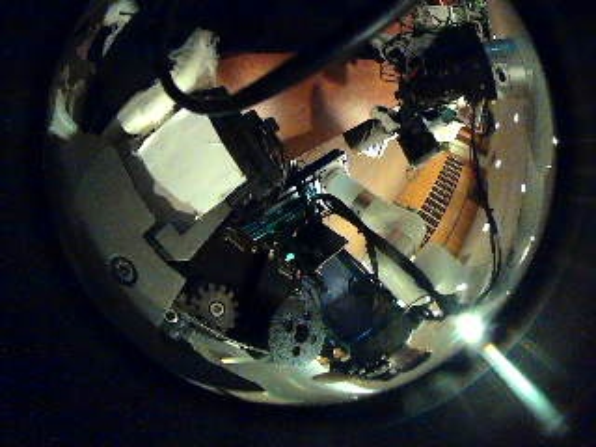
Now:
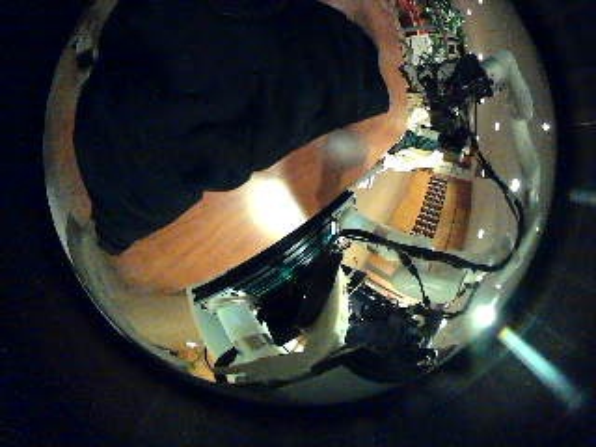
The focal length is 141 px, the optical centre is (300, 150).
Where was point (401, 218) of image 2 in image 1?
[413, 194]
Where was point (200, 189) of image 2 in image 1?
moved
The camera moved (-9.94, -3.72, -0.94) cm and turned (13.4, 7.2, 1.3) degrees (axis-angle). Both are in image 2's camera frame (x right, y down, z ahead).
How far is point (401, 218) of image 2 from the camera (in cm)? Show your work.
In image 1: (413, 194)
Lens distortion: too large to triangulate
Estimated depth ≈ 376.2 cm
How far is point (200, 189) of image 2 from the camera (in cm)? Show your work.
In image 1: it moved, so can't triangulate
Estimated depth ≈ 10.4 cm
